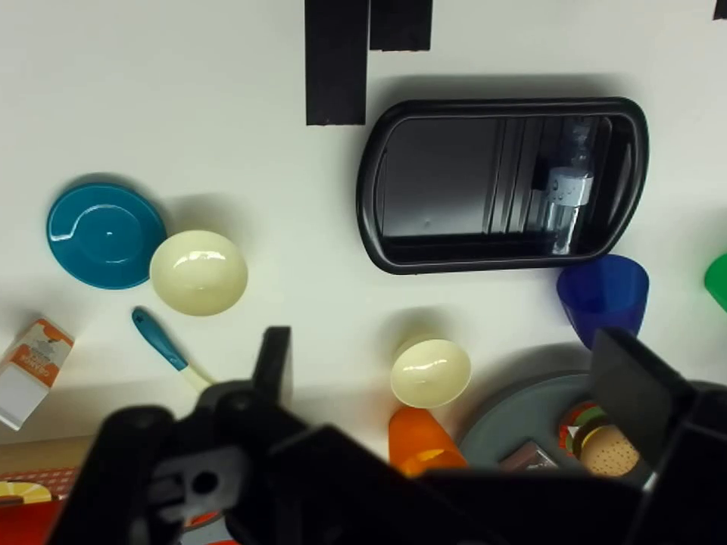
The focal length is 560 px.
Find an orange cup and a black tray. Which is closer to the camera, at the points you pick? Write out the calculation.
Orange cup: pixel (422, 443), depth ≈ 55.8 cm
Black tray: pixel (459, 154), depth ≈ 48.8 cm
Comparison: 48.8 < 55.8
Closer to the camera: black tray
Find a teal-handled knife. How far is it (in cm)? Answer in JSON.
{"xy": [145, 324], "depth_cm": 51.8}
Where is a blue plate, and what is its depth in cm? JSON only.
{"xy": [105, 225], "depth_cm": 47.7}
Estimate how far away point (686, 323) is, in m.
0.60
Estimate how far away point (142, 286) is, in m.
0.51
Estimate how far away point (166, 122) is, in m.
0.45
